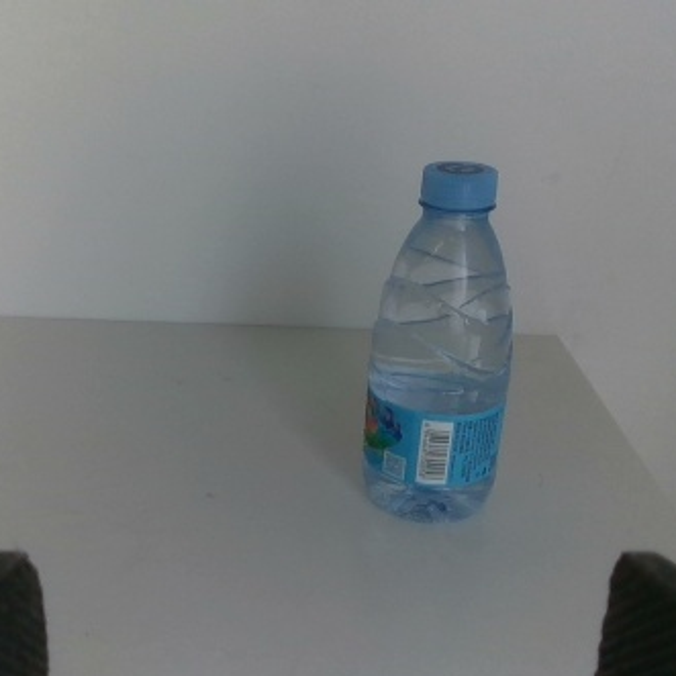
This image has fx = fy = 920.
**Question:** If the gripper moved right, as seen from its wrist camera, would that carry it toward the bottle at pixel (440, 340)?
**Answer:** Yes

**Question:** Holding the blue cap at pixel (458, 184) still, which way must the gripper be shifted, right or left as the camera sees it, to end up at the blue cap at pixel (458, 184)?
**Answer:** Right

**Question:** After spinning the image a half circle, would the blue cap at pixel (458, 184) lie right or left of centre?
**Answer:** Left

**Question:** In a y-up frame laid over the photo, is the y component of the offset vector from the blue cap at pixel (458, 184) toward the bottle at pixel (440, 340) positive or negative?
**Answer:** Negative

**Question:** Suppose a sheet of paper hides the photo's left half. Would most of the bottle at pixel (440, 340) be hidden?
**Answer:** No

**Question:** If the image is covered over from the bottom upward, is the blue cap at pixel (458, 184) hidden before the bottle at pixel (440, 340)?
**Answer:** No

